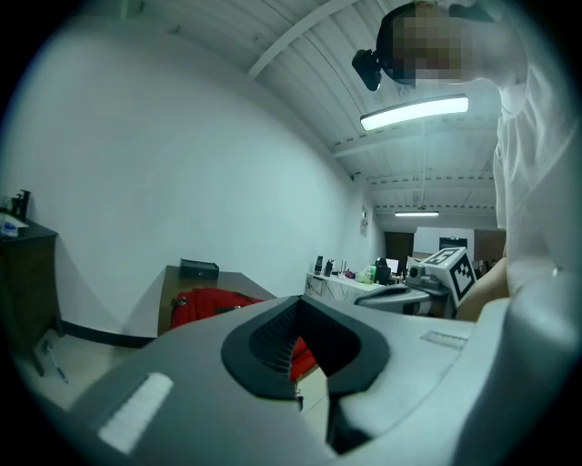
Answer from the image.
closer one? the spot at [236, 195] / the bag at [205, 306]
bag at [205, 306]
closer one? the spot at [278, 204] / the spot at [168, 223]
spot at [168, 223]
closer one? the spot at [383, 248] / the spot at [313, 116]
spot at [313, 116]
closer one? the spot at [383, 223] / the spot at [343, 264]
spot at [343, 264]
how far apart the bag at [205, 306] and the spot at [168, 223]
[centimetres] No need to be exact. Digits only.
78
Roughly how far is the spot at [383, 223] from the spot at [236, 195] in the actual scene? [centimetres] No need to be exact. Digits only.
519
